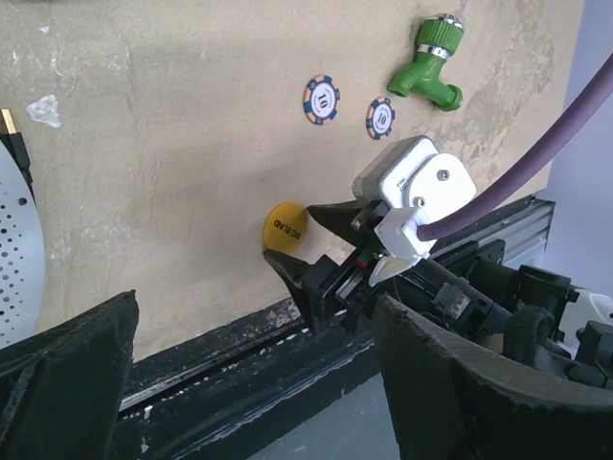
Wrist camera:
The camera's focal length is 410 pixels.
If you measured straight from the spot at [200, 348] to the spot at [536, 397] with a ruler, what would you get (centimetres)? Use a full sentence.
The spot at [536, 397] lies at a distance from the spot at [200, 348] of about 30.3 centimetres.

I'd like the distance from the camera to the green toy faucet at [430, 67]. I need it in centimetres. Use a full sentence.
From where the picture was taken, the green toy faucet at [430, 67] is about 39.9 centimetres away.

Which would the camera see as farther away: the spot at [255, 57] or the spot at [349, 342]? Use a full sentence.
Of the spot at [255, 57] and the spot at [349, 342], the more remote from the camera is the spot at [349, 342].

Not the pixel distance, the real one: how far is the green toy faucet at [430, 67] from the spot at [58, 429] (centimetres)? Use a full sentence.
The distance from the green toy faucet at [430, 67] to the spot at [58, 429] is 40.7 centimetres.

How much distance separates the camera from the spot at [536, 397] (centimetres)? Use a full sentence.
From the look of it, the spot at [536, 397] is 6.3 centimetres from the camera.

